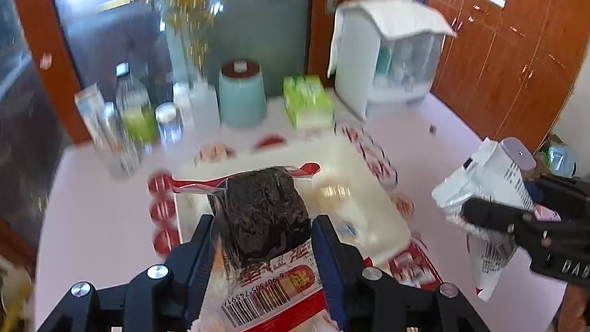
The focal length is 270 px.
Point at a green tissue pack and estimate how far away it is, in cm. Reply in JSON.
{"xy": [308, 102], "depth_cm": 59.4}
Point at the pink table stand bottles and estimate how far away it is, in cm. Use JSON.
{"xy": [132, 109], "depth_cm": 51.3}
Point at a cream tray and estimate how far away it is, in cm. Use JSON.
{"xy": [367, 182], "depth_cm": 43.1}
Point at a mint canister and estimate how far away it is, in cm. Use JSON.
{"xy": [241, 91], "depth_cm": 57.0}
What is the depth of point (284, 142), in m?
0.602
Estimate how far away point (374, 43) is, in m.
0.491
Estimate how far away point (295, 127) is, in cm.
62.9
